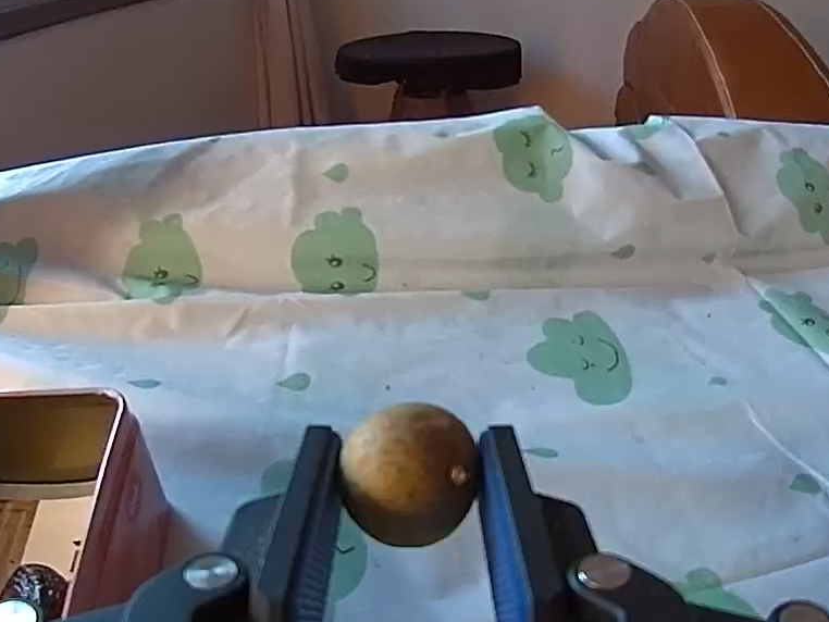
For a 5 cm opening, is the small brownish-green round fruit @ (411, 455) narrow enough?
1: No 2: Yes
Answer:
2
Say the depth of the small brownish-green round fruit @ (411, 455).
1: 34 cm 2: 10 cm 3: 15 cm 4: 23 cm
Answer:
2
